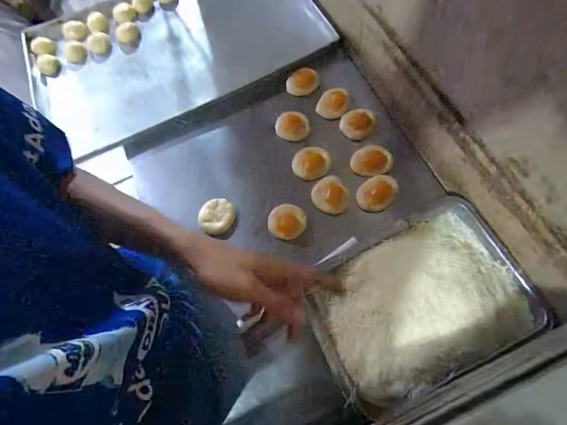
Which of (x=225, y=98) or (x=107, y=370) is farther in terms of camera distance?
(x=225, y=98)

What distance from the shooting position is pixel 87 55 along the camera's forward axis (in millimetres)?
861

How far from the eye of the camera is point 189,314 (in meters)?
0.503

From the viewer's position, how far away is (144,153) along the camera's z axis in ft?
2.399

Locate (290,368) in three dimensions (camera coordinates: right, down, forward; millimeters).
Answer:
(14, 263, 545)

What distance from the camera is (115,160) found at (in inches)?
28.36

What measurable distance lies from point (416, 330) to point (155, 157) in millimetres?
624

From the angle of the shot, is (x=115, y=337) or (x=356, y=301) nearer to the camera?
(x=115, y=337)

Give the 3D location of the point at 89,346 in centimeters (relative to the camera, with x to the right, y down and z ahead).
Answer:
(-13.2, 9.2, 22.8)

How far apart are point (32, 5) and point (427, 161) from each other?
2.080 metres

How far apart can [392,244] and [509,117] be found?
259mm

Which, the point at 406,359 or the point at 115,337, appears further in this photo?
the point at 406,359

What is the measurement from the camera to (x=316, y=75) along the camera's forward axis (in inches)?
28.60

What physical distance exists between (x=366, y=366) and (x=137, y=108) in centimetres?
76.7

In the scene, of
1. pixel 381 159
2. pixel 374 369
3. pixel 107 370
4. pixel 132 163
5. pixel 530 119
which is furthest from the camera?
pixel 132 163

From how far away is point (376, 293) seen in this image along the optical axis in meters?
0.533

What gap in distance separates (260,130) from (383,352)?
49.8 centimetres

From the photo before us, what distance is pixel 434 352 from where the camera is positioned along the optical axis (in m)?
0.475

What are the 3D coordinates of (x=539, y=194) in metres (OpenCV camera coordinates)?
(0.346, -0.024, 0.423)

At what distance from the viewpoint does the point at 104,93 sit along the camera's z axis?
85.2cm

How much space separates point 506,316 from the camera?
488mm

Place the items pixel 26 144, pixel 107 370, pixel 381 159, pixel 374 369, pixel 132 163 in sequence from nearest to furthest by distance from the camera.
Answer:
pixel 107 370, pixel 26 144, pixel 374 369, pixel 381 159, pixel 132 163

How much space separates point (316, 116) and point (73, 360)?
0.621m
